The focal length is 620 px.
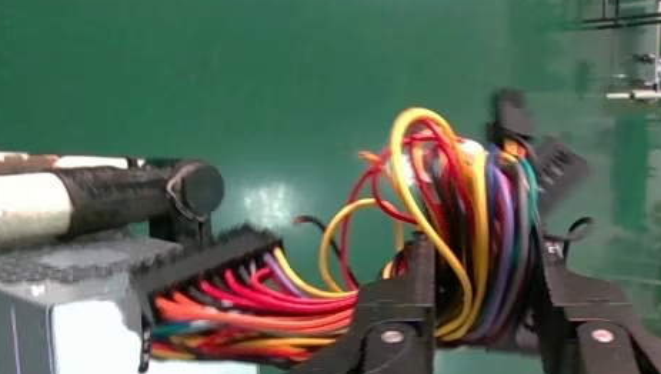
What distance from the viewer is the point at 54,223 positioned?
29.1 cm

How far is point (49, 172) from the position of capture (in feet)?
0.98

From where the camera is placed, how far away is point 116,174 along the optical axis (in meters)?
0.31

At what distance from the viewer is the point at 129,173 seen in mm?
318

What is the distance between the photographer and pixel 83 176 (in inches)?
11.95
